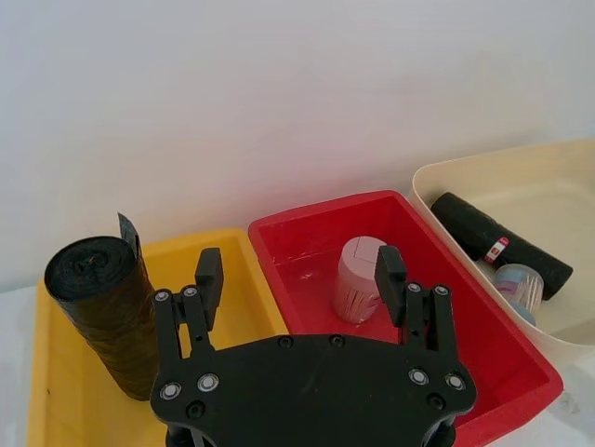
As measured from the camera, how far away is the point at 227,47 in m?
0.31

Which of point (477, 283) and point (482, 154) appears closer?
point (477, 283)

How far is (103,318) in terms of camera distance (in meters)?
0.21

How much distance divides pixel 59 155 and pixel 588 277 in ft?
2.01

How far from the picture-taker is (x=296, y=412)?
0.10 m

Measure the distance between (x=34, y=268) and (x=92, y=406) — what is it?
0.546ft

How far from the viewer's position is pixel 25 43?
9.88 inches

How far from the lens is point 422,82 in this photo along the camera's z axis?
0.41 meters

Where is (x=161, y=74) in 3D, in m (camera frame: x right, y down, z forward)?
(-0.112, -0.124, 0.301)

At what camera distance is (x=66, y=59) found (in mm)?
268

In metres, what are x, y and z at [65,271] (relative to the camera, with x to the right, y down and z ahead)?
(-0.132, 0.026, 0.207)

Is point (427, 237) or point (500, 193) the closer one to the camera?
point (427, 237)

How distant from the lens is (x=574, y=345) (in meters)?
0.29

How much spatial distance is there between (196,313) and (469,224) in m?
0.41

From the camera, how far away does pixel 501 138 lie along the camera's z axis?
53.4 centimetres

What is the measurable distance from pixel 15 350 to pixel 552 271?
0.57m

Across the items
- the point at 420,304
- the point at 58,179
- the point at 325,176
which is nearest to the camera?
the point at 420,304

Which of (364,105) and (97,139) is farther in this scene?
(364,105)

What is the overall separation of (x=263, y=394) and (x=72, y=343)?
0.30 m

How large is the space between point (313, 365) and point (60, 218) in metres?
0.35

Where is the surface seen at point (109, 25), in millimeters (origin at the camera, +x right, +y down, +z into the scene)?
(-136, -145, 263)

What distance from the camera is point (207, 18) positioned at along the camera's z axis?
0.937ft

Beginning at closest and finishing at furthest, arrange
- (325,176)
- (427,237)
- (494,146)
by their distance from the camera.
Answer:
1. (427,237)
2. (325,176)
3. (494,146)
